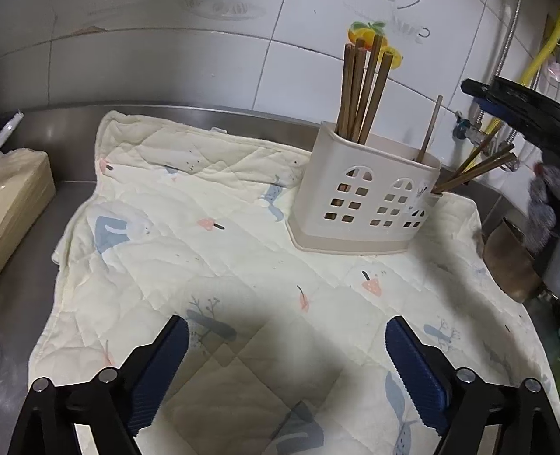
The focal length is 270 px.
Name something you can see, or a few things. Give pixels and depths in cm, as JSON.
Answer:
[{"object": "quilted cloth", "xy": [240, 269], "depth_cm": 27.3}, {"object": "beige perforated utensil holder", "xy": [365, 194], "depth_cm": 28.5}]

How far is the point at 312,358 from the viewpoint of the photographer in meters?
0.212

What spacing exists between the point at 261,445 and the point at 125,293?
0.170 metres

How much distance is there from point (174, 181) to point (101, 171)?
0.110m

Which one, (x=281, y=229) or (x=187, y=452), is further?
(x=281, y=229)

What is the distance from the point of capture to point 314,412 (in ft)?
0.563

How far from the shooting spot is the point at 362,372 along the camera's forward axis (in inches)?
8.28

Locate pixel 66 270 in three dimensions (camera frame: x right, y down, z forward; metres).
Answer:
(-0.196, 0.035, 0.187)

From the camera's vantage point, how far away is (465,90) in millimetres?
229

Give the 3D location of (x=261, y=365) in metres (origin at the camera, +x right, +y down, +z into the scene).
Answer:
(-0.015, 0.111, 0.196)

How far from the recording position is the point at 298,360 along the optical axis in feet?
0.683

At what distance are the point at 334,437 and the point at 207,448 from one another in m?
0.096

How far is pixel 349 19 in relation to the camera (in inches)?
11.30

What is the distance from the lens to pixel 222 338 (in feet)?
0.680

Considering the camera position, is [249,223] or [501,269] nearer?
[249,223]

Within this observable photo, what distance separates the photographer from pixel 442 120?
0.409 m

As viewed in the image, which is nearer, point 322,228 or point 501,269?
point 322,228

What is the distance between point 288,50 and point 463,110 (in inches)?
13.79
